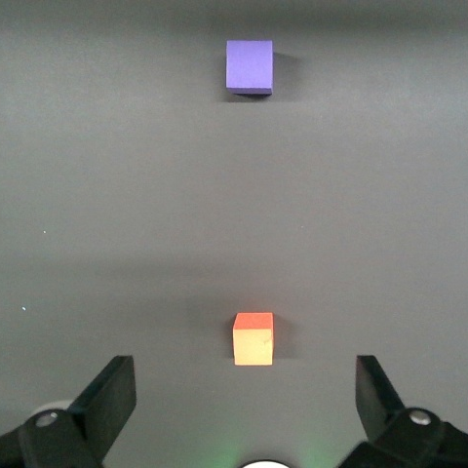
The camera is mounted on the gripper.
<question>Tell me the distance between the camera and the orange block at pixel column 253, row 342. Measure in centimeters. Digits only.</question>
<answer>58.4</answer>
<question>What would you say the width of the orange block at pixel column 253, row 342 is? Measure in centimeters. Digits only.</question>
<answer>6.5</answer>
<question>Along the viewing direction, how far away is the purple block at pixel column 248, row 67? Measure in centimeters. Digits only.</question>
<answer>50.2</answer>
